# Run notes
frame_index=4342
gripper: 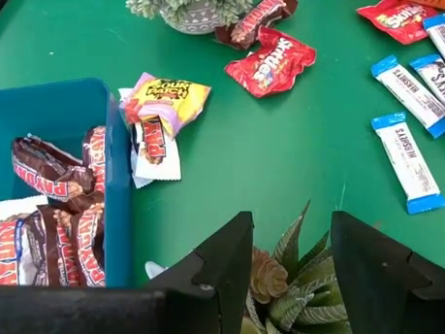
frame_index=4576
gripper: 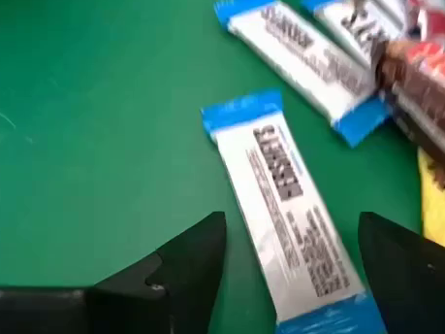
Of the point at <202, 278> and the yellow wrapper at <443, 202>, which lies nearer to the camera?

the point at <202, 278>

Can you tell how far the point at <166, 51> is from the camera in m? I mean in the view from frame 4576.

approximately 0.155 meters

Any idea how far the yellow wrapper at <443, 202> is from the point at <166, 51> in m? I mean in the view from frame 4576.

approximately 0.137 meters

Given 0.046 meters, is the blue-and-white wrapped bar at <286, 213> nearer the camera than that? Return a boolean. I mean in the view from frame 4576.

false

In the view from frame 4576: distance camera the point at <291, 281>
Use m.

approximately 0.098 meters

